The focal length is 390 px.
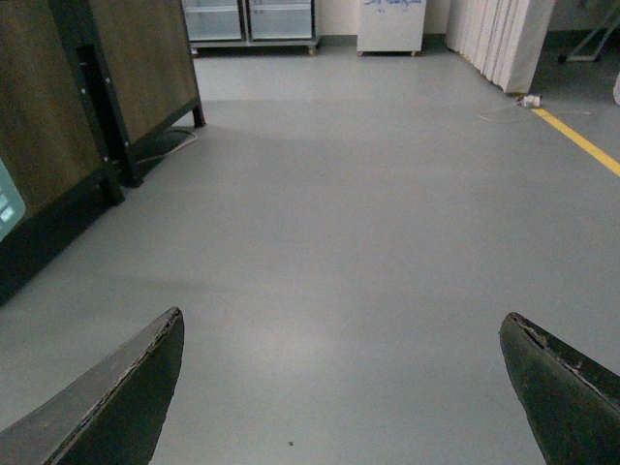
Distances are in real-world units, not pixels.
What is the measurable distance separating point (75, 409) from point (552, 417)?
92 mm

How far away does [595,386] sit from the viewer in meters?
0.070

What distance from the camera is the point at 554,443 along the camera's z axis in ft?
0.263

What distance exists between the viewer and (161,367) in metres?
0.084

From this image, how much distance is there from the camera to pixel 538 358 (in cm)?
8.4

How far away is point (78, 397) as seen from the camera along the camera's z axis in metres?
0.067

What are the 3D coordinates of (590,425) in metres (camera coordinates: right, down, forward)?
(0.052, 0.035, 0.071)

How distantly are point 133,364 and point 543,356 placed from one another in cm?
8.5

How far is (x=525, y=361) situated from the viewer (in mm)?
88

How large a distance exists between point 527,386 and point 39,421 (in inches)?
3.82

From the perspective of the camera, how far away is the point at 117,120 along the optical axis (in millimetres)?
1260

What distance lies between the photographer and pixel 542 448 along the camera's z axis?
8.4 centimetres

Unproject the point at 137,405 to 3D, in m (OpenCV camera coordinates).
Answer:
(-0.034, 0.033, 0.076)
